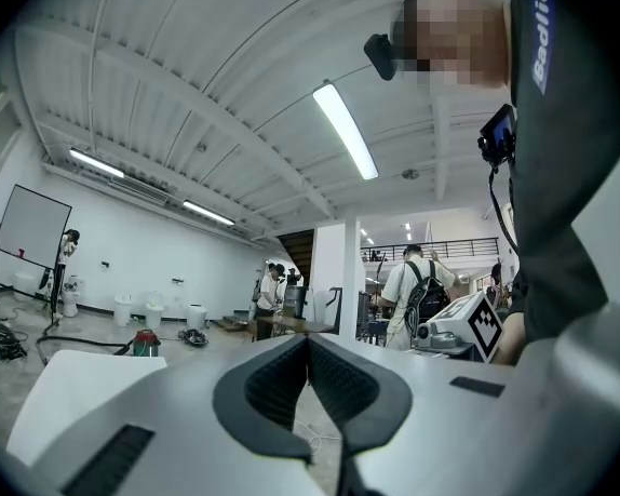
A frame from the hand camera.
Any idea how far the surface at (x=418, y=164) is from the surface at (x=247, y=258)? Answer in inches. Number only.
207.4
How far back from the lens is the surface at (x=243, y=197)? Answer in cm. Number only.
319.6
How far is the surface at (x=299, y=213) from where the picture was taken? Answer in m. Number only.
3.749
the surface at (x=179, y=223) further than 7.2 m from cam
no
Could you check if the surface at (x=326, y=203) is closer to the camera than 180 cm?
no
